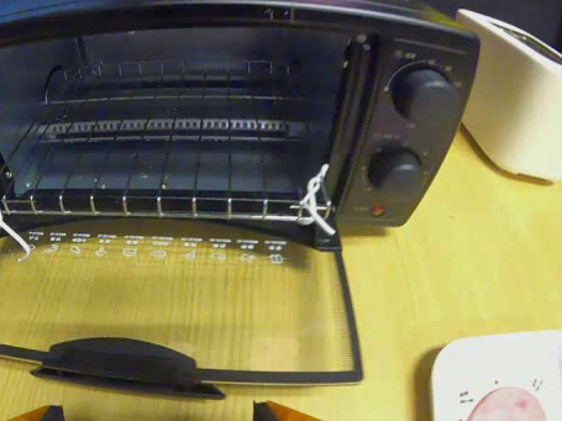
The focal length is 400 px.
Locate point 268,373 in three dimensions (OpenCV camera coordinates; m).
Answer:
(-0.003, 0.113, 0.230)

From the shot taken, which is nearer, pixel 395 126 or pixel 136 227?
pixel 395 126

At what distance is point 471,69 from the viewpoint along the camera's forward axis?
0.213 meters

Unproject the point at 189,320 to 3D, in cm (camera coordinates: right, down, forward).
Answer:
(-5.9, 8.5, 25.8)

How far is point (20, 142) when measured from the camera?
0.854 ft

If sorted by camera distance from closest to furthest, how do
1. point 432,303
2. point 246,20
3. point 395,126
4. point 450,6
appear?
point 246,20
point 395,126
point 432,303
point 450,6

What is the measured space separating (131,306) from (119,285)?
0.023 metres

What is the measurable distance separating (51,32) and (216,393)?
25.4 centimetres

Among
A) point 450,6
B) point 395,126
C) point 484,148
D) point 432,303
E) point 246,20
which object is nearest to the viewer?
point 246,20

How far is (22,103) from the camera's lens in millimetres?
262

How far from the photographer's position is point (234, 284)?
0.284m

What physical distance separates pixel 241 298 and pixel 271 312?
24 millimetres

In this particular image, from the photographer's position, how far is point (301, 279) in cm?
29.4

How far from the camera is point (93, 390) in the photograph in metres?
0.216

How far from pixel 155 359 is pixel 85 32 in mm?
219

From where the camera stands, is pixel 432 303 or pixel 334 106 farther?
pixel 432 303

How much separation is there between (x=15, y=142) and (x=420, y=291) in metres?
0.334

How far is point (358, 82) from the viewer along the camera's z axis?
221 millimetres

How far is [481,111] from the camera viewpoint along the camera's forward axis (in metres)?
0.451

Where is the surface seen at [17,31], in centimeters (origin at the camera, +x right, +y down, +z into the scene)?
(-12.4, -11.2, 15.7)

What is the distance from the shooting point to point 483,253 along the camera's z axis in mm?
329

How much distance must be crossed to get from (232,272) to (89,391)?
0.461 ft

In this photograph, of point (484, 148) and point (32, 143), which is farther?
point (484, 148)
